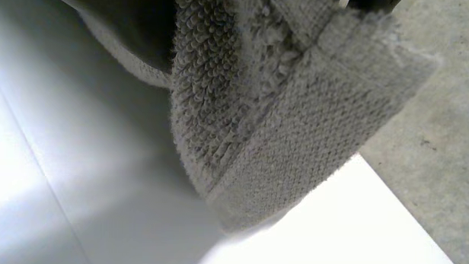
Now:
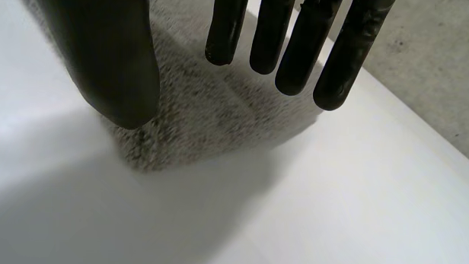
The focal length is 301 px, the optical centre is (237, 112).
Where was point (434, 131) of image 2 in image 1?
[360, 157]
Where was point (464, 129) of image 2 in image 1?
[386, 158]
